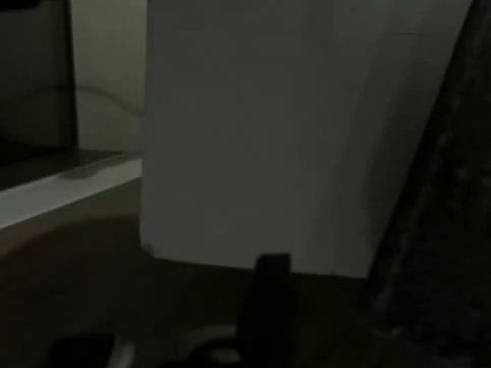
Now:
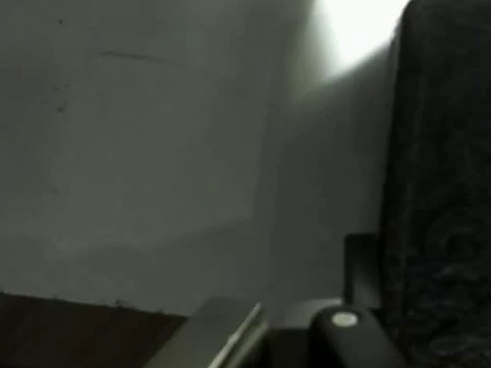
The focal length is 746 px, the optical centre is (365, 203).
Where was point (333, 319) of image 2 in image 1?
on the gripper
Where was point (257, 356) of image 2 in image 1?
on the gripper
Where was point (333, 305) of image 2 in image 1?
on the gripper
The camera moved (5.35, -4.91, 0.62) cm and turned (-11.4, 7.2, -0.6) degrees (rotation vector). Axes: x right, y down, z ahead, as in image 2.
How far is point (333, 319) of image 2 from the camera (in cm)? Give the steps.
Same point in image 1: it moves with the camera, so can't triangulate
Depth ~ 12.3 cm
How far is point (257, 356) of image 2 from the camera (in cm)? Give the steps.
Same point in image 1: it moves with the camera, so can't triangulate
Depth ~ 11.5 cm
